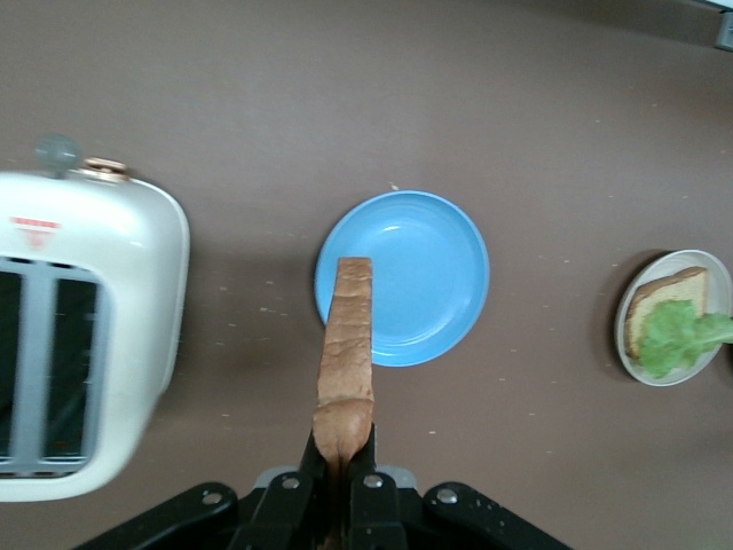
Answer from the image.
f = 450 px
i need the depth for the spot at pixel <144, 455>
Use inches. 18.7 in
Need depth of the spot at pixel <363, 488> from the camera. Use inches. 4.5 in
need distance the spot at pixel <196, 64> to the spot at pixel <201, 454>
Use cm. 40.5 cm
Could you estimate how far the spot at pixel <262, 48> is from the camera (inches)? 16.7 in
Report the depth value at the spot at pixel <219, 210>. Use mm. 445 mm
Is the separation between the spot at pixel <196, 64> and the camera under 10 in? No
